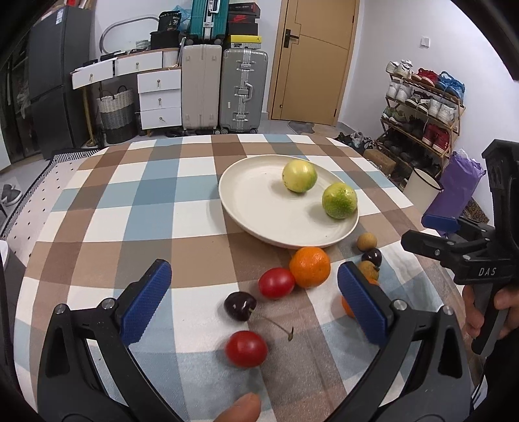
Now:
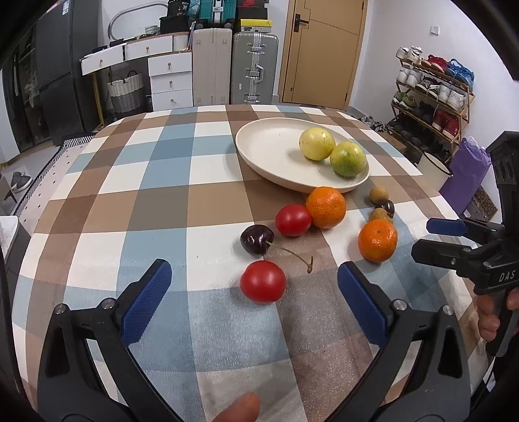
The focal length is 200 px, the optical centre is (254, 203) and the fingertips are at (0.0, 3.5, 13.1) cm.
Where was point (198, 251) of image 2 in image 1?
[184, 314]
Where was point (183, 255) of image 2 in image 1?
[170, 317]
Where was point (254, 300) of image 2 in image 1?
[238, 365]
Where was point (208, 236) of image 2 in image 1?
[193, 298]
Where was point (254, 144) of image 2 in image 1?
[238, 189]
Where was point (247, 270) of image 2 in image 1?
[231, 339]
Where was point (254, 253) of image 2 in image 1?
[237, 319]
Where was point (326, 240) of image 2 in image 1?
[310, 299]
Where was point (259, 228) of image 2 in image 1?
[242, 296]
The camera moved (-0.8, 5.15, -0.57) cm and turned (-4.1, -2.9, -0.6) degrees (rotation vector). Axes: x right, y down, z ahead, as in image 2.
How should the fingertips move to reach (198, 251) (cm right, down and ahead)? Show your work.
Same point in image 1: (184, 314)
Lens distortion: too large to triangulate
Depth by eye ~ 18.6 cm
Right of the camera ~ -5.4 cm
Down from the camera ~ 4.6 cm
From the fingertips = (right, down, depth) - fingertips = (-5.4, 4.6, 18.6) - (0.0, 3.5, 13.1) = (-5.4, 1.1, 5.5) cm
Between the fingers? no
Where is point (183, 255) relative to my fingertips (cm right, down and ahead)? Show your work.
Same point in image 1: (170, 317)
Lens distortion: too large to triangulate
Depth by eye ~ 18.0 cm
Right of the camera ~ -6.8 cm
Down from the camera ~ 5.0 cm
From the fingertips = (right, down, depth) - fingertips = (-6.8, 5.0, 18.0) - (0.0, 3.5, 13.1) = (-6.8, 1.5, 4.9) cm
Between the fingers? no
